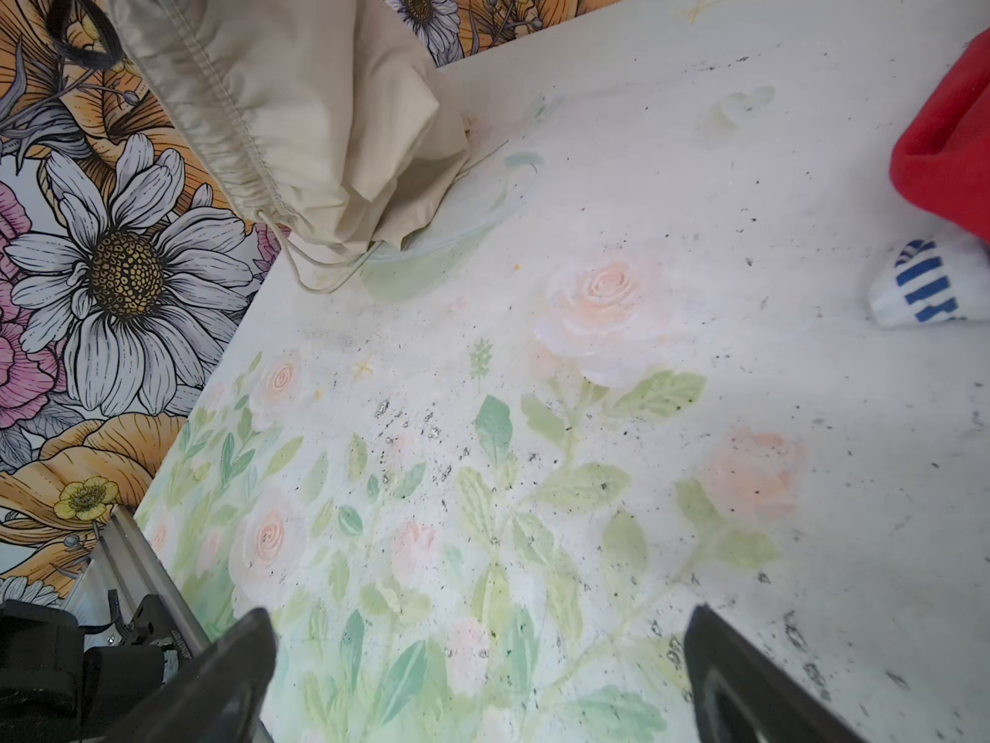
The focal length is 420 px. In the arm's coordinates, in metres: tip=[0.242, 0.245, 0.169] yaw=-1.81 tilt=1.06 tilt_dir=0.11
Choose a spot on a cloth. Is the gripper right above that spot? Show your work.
Cloth: pixel (293, 88)
Going straight down, the gripper lands at: (635, 625)
Offset right in the image ≈ -0.151 m
Offset up in the image ≈ 0.335 m
Image right, in the arm's axes = (cos(yaw), sin(yaw)) = (cos(-1.81), sin(-1.81)) = (-0.237, -0.972)
Image up, in the arm's axes = (-sin(yaw), cos(yaw)) = (0.972, -0.237)
Move = offset right * image right + offset up * image up = -0.151 * (-0.237, -0.972) + 0.335 * (0.972, -0.237) = (0.361, 0.067) m
New position = tip + move = (0.242, 0.245) + (0.361, 0.067) = (0.603, 0.312) m
Length of the move = sqrt(0.361^2 + 0.067^2) = 0.367 m
Lined up (within 0.02 m)? 0.367 >= 0.02, so no
